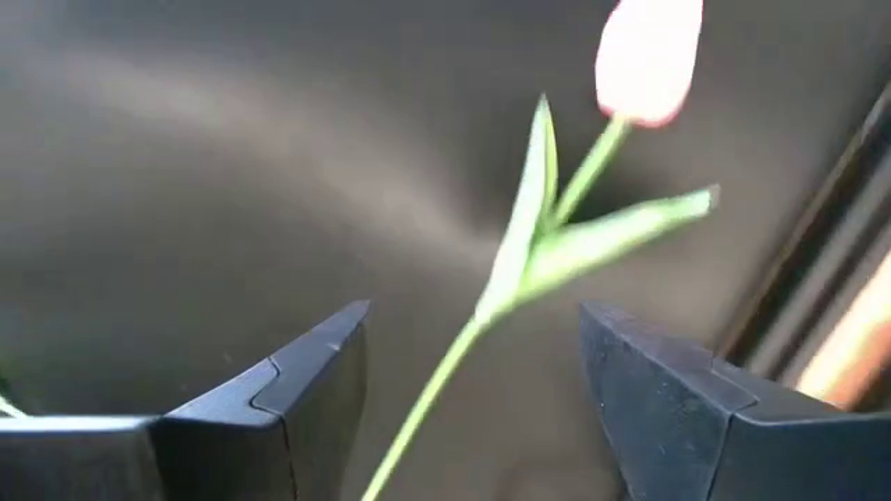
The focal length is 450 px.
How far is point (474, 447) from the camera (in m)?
0.246
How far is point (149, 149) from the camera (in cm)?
25.8
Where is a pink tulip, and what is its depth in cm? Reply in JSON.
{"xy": [645, 64], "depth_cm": 17.0}
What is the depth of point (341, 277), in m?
0.244
